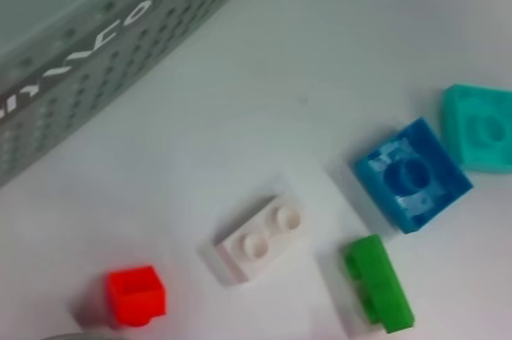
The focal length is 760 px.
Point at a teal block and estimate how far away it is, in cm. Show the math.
Position in the image: (485, 119)
Endpoints: (488, 172), (492, 90)
Span in the image = sqrt((492 - 488)**2 + (172 - 90)**2) = 82 px
Physical span ~ 3.2 cm
Depth = focal length * physical span / span in the image = 760 * 3.2 / 82 = 29.7 cm
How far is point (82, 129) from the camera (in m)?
0.26
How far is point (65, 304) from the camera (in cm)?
24.1
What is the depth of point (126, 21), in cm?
17.1
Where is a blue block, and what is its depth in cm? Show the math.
Position in the image: (410, 178)
Endpoints: (387, 143), (438, 213)
Span in the image = sqrt((438 - 387)**2 + (213 - 143)**2) = 87 px
Physical span ~ 3.0 cm
Depth = focal length * physical span / span in the image = 760 * 3.0 / 87 = 26.2 cm
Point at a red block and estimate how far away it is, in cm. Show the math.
Position in the image: (137, 295)
Endpoints: (132, 270), (143, 326)
Span in the image = sqrt((143 - 132)**2 + (326 - 270)**2) = 57 px
Physical span ~ 1.8 cm
Depth = focal length * physical span / span in the image = 760 * 1.8 / 57 = 24.0 cm
